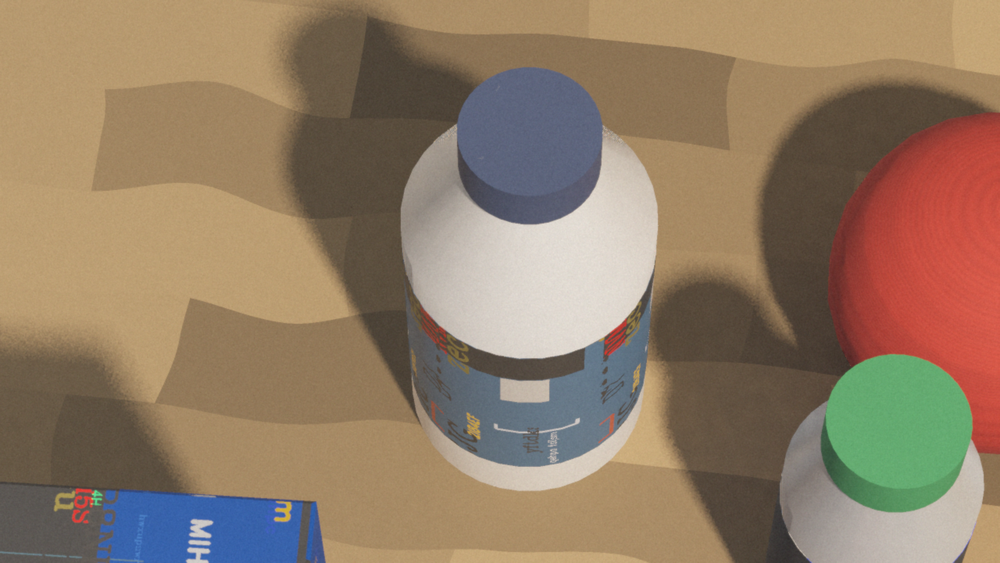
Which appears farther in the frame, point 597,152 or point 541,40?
point 541,40

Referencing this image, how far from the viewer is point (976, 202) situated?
71.3 centimetres

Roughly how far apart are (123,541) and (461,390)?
0.484 ft

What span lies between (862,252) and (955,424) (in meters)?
0.077

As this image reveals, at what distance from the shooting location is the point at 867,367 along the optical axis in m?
0.663

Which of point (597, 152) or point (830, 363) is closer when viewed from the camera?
point (597, 152)

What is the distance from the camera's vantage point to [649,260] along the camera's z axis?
690mm

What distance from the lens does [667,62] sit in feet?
2.664

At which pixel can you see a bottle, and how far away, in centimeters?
(528, 284), 67.5 centimeters

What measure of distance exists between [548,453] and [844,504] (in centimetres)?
9.5

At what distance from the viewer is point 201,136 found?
2.636 ft

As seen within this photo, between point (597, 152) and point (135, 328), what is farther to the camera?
point (135, 328)

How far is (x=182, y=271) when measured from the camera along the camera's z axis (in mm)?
787

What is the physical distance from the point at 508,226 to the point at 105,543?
0.409 feet

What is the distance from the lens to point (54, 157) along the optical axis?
0.801 meters

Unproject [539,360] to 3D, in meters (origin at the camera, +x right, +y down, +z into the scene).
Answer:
(0.009, 0.017, 0.694)

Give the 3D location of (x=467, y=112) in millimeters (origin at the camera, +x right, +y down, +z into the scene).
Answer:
(-7, -35, 661)

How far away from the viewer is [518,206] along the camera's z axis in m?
0.657
